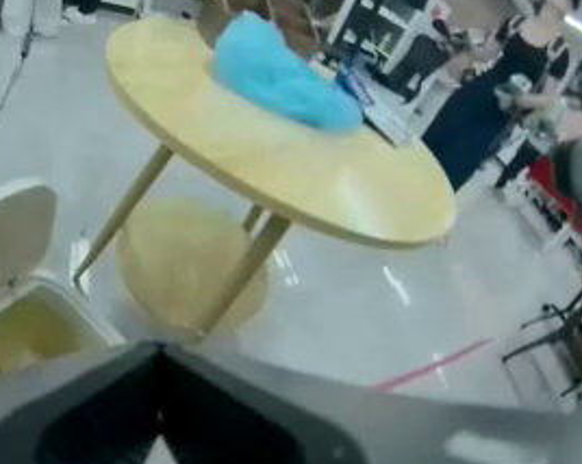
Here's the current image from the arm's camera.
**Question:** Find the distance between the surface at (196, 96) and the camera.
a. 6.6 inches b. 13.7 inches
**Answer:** b

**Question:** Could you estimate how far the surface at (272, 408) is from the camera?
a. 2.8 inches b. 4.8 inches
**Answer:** a

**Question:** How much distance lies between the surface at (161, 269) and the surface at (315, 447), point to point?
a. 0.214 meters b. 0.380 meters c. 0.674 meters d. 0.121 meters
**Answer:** c

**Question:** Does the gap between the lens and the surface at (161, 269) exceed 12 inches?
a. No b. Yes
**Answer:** b

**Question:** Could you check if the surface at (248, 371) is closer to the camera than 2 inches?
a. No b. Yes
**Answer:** a

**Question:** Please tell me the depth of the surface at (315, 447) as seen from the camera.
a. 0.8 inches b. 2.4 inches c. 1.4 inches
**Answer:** b

